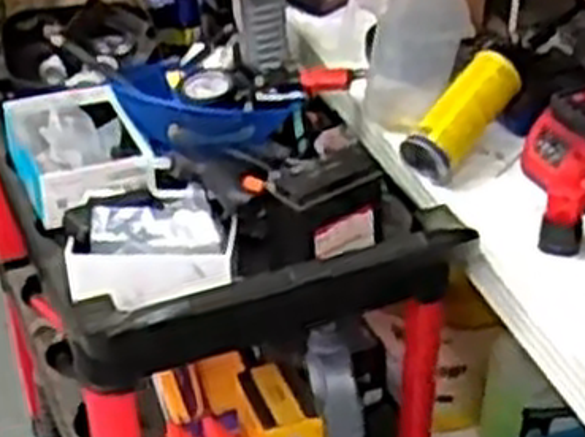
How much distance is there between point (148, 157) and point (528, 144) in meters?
0.446

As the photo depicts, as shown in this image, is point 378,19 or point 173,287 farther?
point 378,19

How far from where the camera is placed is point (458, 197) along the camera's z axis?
1.345 m

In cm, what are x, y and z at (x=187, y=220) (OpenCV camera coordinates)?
(-11.0, 0.3, 127.3)

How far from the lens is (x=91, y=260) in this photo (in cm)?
124.8

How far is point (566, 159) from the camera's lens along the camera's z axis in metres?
1.345

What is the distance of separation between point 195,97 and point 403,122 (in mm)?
256

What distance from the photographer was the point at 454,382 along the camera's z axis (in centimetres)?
193.1

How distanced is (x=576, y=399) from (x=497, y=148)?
39.8 centimetres

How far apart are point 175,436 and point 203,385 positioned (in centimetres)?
9.8

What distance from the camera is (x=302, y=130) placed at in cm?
152.4

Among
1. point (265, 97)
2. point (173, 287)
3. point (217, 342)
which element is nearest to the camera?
point (173, 287)

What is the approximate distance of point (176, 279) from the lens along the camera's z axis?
4.031 feet

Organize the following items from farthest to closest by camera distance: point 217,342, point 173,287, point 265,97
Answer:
1. point 265,97
2. point 217,342
3. point 173,287

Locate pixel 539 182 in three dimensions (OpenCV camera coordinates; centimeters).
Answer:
(28.6, -4.1, 138.9)

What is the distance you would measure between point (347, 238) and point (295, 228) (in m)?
0.066

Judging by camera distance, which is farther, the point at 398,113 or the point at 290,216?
the point at 398,113

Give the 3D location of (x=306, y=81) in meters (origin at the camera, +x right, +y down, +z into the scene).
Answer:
(0.018, -0.171, 1.522)

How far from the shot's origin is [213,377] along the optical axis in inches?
64.15

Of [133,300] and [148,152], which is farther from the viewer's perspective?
[148,152]

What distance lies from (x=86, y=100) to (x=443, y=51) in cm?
45.7

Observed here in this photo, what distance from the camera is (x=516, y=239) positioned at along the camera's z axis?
1305 mm

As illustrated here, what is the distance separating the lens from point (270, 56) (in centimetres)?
160.0
